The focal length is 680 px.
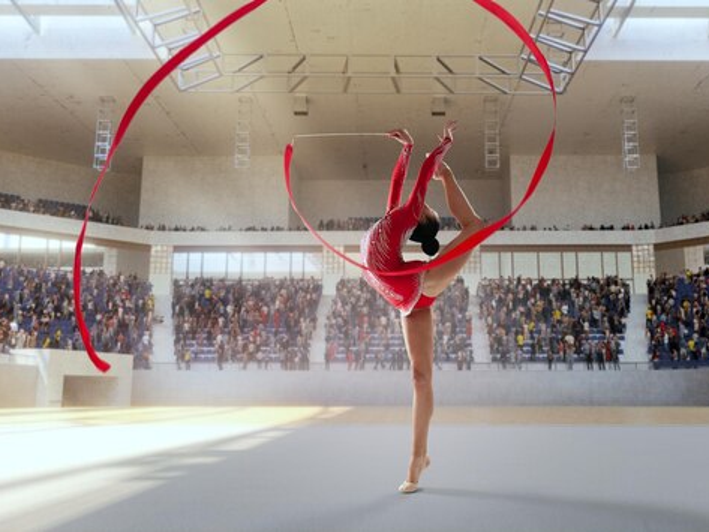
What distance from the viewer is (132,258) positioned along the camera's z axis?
31.5 m

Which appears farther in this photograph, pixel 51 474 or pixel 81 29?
pixel 81 29

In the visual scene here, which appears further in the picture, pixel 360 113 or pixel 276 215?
pixel 276 215

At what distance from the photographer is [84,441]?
5.80 metres

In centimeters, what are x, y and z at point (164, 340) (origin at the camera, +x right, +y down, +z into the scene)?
(-651, 257, 2372)

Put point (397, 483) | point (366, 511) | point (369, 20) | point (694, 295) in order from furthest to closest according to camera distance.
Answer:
point (694, 295), point (369, 20), point (397, 483), point (366, 511)

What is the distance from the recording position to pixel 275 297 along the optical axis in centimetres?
2414

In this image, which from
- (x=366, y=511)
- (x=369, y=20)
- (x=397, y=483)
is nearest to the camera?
(x=366, y=511)

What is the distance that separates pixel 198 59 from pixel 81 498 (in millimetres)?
15670

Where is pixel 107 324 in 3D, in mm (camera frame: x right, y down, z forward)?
(-7493, 1774, 21077)

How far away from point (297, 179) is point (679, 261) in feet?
57.7

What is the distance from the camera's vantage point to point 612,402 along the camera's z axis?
18.9 metres

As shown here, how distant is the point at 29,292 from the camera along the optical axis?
21307mm

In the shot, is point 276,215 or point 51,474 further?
point 276,215

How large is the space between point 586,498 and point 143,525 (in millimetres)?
1769

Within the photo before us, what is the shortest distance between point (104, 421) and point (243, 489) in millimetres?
6954

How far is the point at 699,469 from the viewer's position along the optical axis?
12.3 ft

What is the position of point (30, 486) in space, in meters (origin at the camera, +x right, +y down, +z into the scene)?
(-1.49, 1.02, 3.22)

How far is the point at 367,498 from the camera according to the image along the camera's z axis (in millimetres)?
2918

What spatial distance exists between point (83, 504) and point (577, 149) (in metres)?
27.7

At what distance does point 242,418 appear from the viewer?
1053cm

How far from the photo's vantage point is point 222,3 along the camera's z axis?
17.6 metres

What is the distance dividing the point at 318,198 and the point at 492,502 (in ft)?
101
